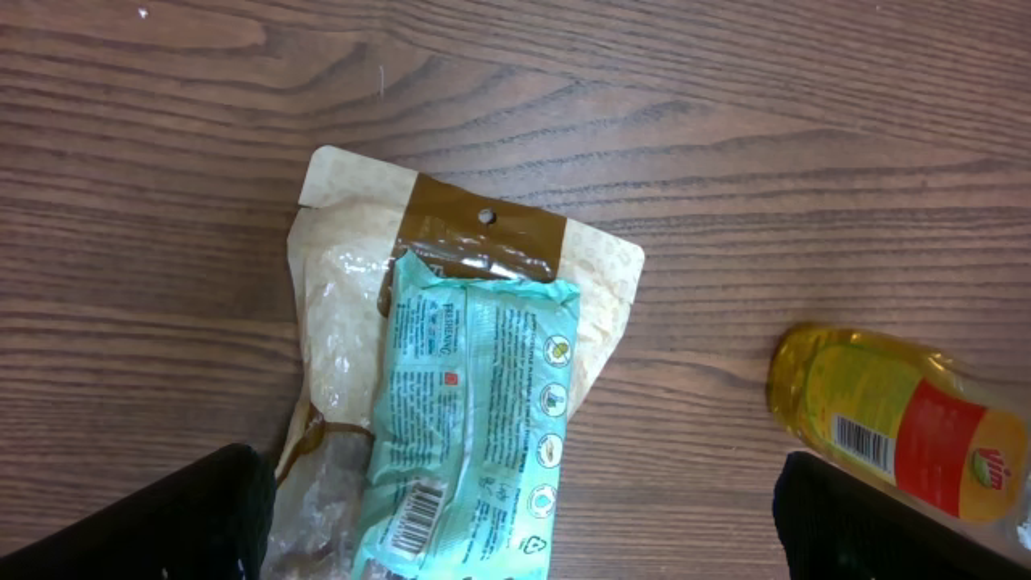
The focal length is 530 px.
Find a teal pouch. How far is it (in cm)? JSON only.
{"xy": [459, 500], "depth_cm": 19.8}
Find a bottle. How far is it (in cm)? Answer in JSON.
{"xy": [878, 401], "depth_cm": 21.3}
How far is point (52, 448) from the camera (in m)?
0.219
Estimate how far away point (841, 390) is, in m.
0.229
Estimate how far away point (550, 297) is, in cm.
21.6
